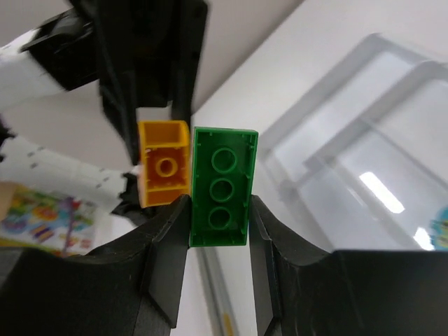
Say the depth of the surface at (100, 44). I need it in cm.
20.8 centimetres
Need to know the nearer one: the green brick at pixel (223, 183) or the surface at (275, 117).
The green brick at pixel (223, 183)
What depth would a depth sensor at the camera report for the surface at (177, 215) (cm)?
11.0 centimetres
